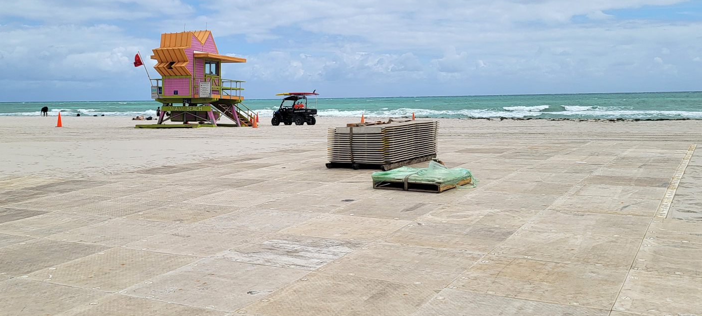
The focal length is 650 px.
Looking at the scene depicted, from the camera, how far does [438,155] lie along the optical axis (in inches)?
654

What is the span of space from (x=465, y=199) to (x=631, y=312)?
4.81m

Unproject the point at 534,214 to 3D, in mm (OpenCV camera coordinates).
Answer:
(2275, 698, 8263)

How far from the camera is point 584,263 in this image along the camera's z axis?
5895 millimetres

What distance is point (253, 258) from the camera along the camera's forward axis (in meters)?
6.02

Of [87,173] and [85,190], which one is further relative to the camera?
[87,173]

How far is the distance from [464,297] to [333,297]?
3.19 feet

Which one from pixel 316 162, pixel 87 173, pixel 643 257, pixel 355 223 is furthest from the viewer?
pixel 316 162

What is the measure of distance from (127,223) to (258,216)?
63.0 inches

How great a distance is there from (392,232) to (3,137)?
23.3 meters

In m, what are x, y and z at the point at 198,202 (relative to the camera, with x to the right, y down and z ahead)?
(-2.18, 0.64, 9.10)

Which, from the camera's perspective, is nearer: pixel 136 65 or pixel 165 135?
pixel 165 135

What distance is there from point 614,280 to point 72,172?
10.7 m

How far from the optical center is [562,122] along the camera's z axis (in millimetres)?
41617

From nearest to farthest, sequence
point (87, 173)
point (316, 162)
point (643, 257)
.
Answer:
point (643, 257) → point (87, 173) → point (316, 162)

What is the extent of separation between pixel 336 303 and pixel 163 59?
32414 mm

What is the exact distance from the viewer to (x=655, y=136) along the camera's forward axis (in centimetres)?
2505

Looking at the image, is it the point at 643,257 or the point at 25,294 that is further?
the point at 643,257

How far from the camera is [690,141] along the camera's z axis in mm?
22213

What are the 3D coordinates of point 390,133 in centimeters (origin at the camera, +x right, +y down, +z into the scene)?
(76, -47, 1266)

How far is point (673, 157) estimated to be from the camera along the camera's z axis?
1592cm

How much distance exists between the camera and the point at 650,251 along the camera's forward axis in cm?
640

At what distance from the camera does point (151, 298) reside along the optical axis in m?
4.77
